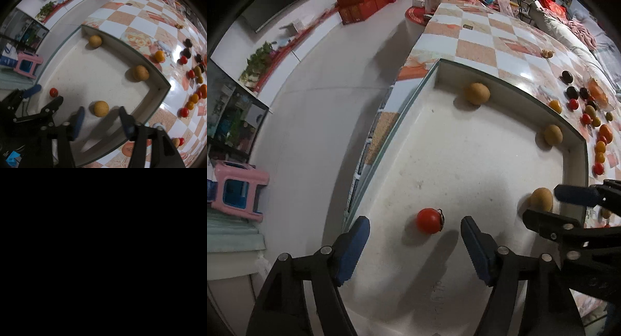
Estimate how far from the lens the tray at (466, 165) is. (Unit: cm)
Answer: 14.3
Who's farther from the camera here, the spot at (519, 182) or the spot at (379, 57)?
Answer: spot at (379, 57)
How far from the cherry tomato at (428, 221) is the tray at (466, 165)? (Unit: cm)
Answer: 6.3
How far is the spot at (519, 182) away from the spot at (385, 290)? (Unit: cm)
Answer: 16.7
